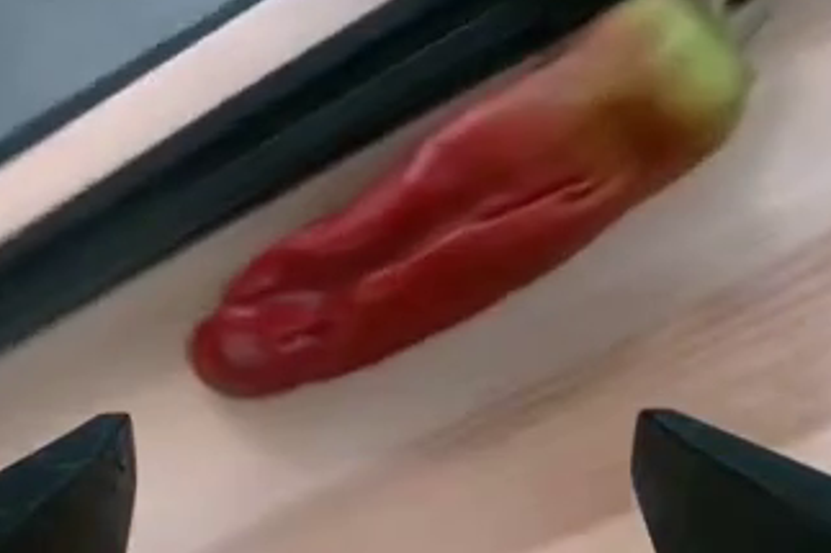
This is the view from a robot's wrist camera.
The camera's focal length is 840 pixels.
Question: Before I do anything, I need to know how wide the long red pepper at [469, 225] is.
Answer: It measures about 3.5 centimetres.

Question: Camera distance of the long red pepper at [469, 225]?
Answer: Around 16.0 centimetres.

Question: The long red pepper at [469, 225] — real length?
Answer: 12.4 centimetres, roughly.

